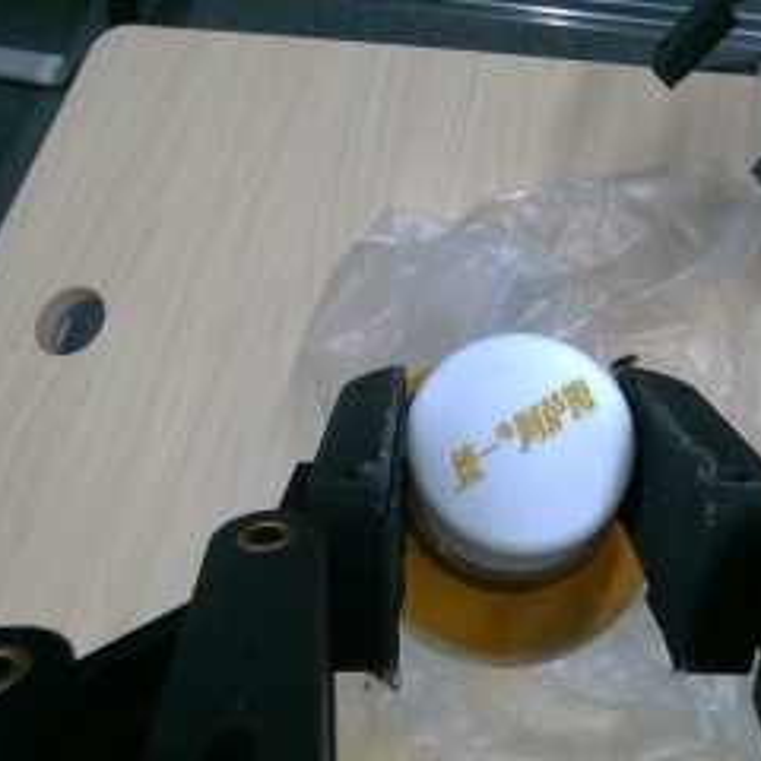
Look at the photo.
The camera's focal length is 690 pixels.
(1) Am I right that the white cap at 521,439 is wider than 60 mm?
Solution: No
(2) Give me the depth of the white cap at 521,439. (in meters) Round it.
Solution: 0.09 m from the camera.
